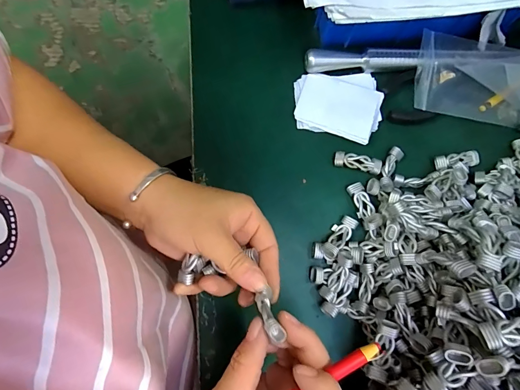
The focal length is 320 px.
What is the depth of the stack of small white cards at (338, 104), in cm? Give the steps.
Endpoints: (293, 111), (380, 111)
Real span ≈ 8.7 cm
Span in the image = 380 - 293 = 87 px
Depth = focal length × real span / span in the image = 320 × 8.7 / 87 = 32.0 cm
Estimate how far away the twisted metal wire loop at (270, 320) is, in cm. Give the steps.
Endpoints: (260, 290), (281, 346)
Real span ≈ 4.0 cm
Span in the image = √((281 - 260)² + (346 - 290)²) = 60 px
Depth = focal length × real span / span in the image = 320 × 4.0 / 60 = 21.3 cm
